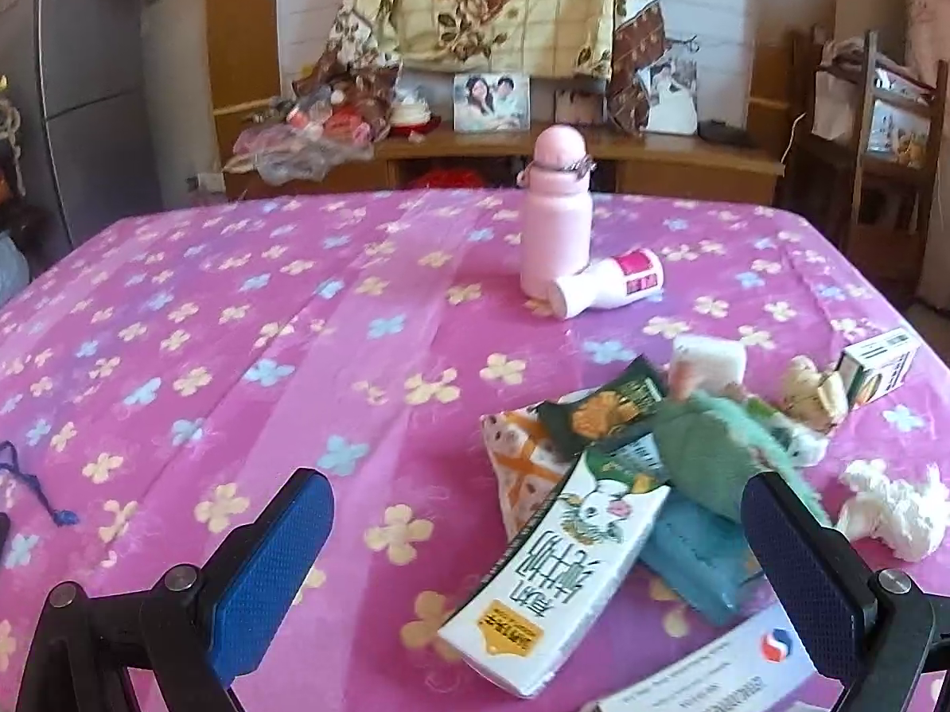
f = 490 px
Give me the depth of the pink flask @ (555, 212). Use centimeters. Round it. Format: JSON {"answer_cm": 44}
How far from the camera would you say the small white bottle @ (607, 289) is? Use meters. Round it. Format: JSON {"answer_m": 0.45}
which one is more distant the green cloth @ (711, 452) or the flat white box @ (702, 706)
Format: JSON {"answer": "green cloth"}
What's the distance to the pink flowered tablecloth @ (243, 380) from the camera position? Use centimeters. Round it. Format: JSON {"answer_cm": 37}
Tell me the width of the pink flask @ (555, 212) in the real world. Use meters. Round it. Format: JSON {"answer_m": 0.06}
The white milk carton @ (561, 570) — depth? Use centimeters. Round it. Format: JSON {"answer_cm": 20}
